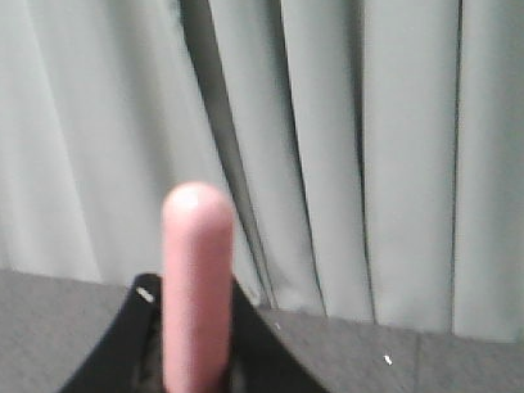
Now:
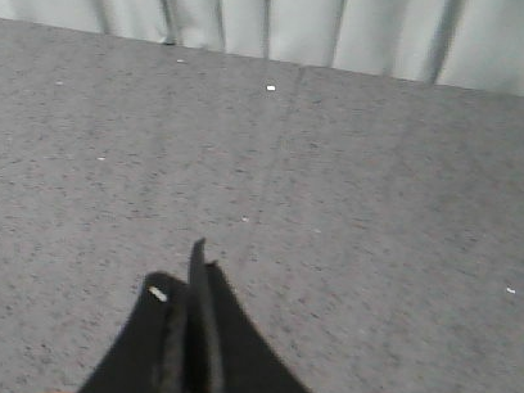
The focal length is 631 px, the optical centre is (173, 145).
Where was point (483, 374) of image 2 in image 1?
out of view
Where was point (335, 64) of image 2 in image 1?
[457, 330]
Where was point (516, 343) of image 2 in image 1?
out of view
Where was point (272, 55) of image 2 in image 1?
[382, 320]
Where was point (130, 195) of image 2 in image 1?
out of view
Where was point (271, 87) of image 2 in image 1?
[388, 359]
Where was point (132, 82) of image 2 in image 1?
hidden
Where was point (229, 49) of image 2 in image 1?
[331, 312]
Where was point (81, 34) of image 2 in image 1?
hidden
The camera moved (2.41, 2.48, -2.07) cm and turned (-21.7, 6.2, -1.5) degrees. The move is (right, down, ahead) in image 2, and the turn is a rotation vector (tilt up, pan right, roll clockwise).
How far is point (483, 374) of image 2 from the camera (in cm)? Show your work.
In image 1: out of view, so can't triangulate
Depth by eye ≈ 42.5 cm
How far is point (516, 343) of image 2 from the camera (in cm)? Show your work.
In image 1: out of view, so can't triangulate
Depth by eye ≈ 44.1 cm
